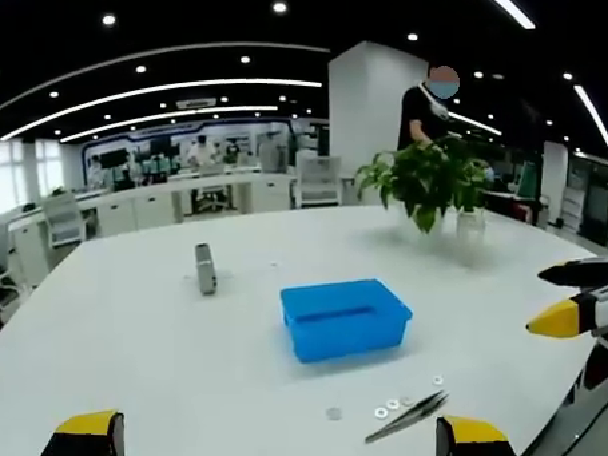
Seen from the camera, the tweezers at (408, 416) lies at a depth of 0.8 feet.
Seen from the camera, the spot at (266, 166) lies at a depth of 11.5 feet.
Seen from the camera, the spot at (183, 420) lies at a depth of 0.8 feet.
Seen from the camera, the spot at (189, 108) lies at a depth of 16.8 feet.
